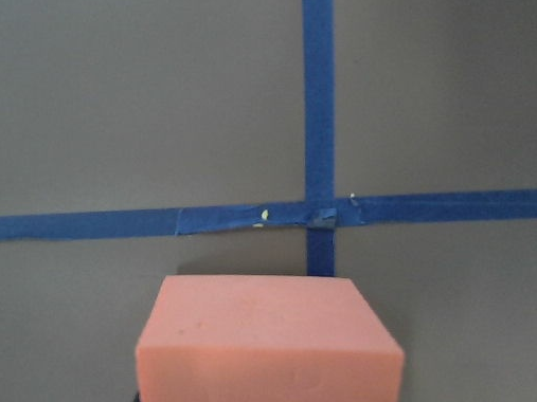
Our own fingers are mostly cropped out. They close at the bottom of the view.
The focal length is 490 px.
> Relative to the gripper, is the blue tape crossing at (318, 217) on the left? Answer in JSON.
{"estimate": false}
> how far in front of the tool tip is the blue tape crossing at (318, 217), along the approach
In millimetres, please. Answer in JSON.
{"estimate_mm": 15}
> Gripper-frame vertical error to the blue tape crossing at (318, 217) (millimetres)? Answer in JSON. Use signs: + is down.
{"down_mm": -57}
